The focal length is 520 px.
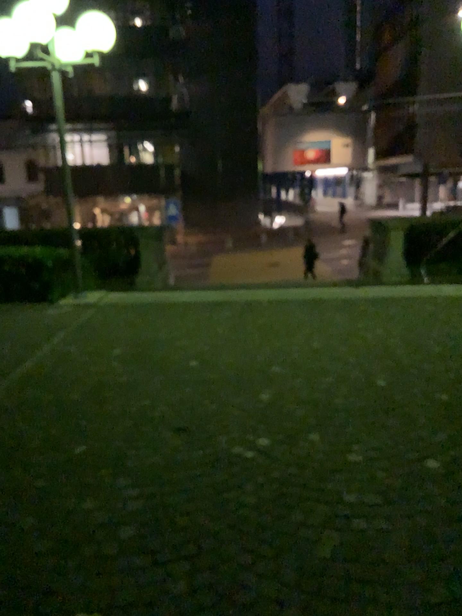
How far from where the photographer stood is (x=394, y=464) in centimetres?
290

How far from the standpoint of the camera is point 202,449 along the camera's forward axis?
3.12 metres

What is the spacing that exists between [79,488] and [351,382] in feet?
7.41

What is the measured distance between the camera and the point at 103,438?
3312 millimetres

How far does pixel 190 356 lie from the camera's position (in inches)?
195

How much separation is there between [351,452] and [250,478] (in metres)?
0.65

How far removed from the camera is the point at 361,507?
8.25 ft

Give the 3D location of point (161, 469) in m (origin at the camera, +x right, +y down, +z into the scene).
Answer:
(-0.38, 0.94, 2.92)

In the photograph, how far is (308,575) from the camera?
2080mm

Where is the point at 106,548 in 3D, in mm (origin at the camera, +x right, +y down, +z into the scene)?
(-544, 1085, 2291)

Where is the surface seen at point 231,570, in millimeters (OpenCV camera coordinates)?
(4, 1094, 2123)

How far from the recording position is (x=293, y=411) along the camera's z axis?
3.64m

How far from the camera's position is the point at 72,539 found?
2.37 metres

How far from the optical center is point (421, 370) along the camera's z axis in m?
4.34

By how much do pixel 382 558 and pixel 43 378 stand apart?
319 centimetres

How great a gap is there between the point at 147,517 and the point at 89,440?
94cm

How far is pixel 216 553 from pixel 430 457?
1.42m
